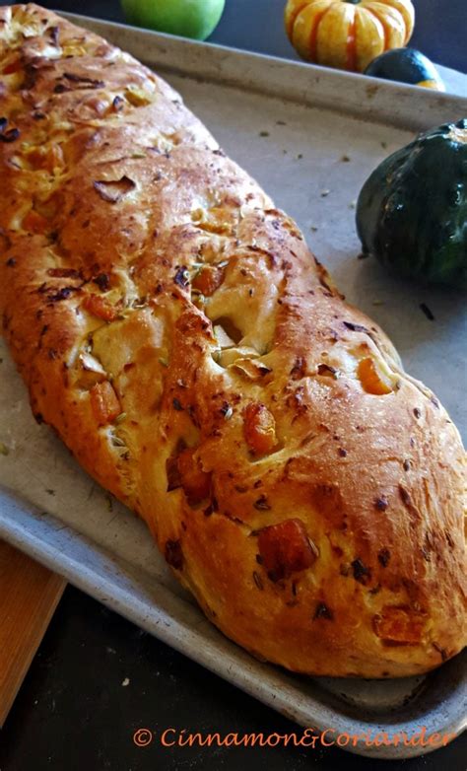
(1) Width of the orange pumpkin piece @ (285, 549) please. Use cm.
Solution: About 2.3 centimetres across.
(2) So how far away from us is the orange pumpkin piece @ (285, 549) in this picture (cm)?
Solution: I'd say 44.3 centimetres.
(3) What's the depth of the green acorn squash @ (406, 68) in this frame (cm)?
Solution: Roughly 68.9 centimetres from the viewpoint.
